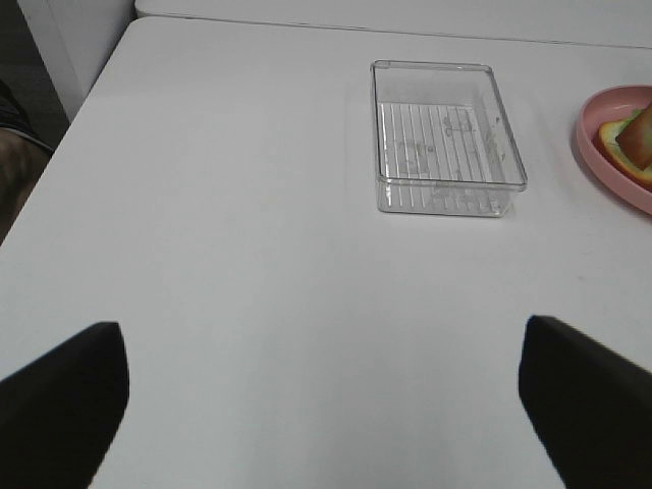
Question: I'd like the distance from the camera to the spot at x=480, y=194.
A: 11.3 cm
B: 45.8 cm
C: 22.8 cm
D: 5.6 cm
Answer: B: 45.8 cm

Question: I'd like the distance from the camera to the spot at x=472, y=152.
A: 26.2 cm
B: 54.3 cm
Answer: B: 54.3 cm

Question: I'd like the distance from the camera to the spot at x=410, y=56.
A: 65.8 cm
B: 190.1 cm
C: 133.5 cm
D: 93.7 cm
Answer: A: 65.8 cm

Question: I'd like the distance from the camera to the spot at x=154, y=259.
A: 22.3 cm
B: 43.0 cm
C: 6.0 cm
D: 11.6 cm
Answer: B: 43.0 cm

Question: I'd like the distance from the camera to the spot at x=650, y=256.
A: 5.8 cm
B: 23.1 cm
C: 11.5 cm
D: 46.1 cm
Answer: D: 46.1 cm

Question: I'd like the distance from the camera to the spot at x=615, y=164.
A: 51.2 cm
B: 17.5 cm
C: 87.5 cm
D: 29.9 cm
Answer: A: 51.2 cm

